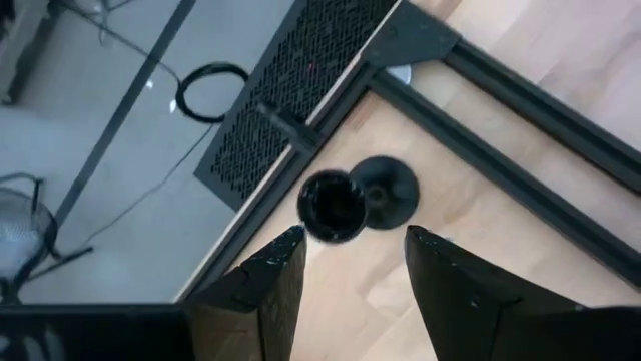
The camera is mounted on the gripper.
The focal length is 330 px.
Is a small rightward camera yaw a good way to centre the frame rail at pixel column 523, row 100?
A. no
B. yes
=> B
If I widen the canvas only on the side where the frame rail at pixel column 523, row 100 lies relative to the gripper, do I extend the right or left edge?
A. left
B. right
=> B
